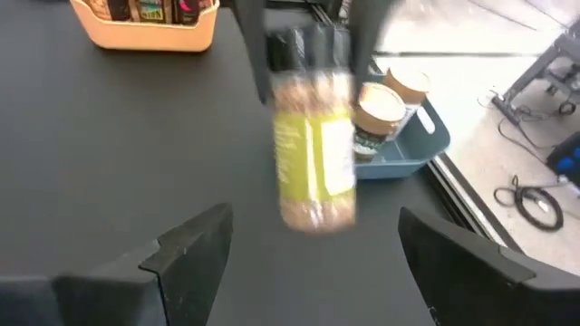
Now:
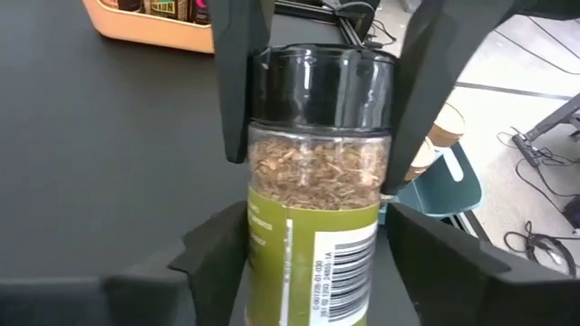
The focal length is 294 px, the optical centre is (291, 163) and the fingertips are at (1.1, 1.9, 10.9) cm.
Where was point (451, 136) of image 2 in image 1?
[418, 93]
